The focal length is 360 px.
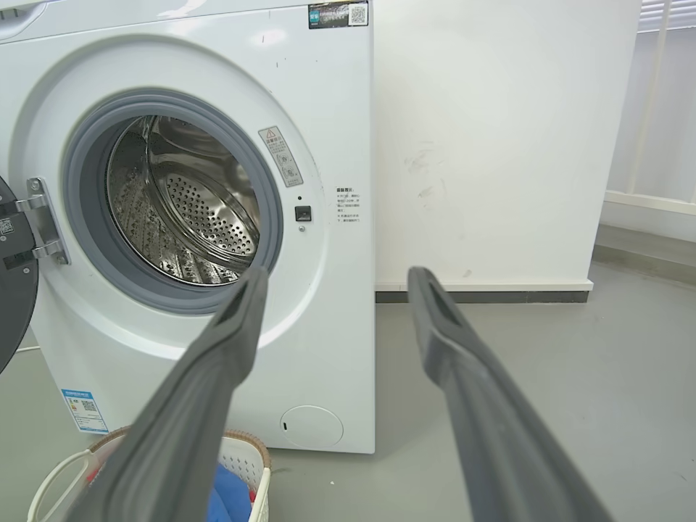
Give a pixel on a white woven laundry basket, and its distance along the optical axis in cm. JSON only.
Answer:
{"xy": [248, 452], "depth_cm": 55.8}

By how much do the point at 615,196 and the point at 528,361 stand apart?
100.1cm

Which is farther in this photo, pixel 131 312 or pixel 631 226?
pixel 631 226

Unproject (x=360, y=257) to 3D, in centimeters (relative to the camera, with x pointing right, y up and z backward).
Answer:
(1.6, 0.5, -49.8)

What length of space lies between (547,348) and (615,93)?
2.227 feet

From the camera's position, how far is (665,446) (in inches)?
26.70

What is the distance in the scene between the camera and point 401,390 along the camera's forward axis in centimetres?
84.7

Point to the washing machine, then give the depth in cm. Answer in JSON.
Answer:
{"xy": [335, 93], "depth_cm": 41.7}

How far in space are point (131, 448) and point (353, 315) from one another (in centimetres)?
48.6

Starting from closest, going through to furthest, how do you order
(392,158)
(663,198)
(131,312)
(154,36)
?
(154,36)
(131,312)
(392,158)
(663,198)

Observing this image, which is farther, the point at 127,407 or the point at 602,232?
the point at 602,232

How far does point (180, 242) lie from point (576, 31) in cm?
111.3

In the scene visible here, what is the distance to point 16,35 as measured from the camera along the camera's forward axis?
1.355 ft

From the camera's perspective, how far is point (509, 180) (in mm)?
1024

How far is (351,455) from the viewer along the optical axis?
0.690 meters

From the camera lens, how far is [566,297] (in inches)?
45.45

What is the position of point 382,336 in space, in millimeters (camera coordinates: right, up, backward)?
(97, -220, -1046)

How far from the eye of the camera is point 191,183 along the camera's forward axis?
2.895 ft

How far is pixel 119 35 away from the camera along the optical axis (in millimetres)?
412
